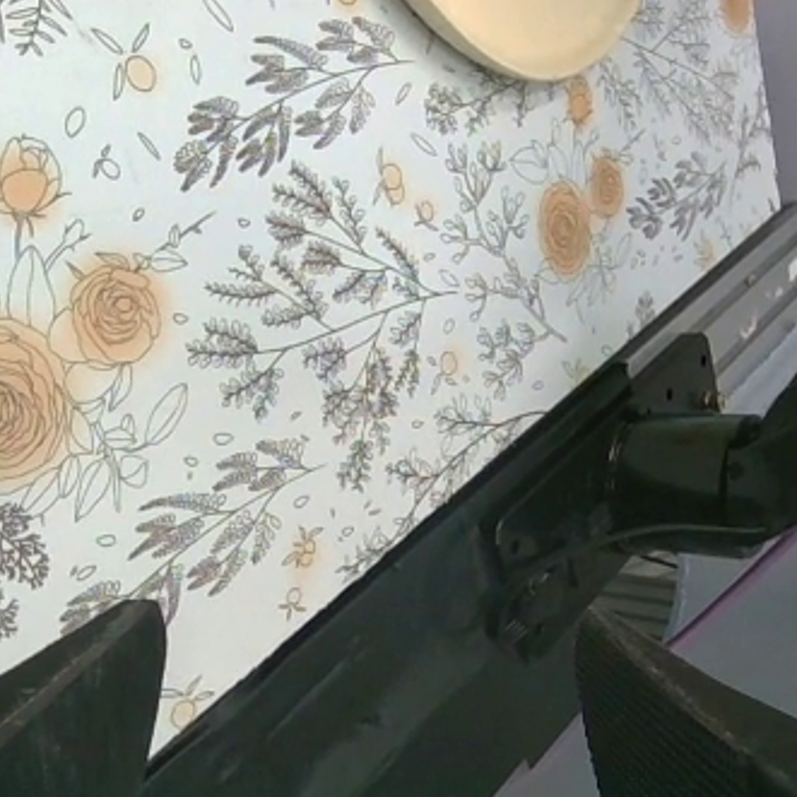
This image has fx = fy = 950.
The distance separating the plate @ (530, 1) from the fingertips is 31.6 centimeters.
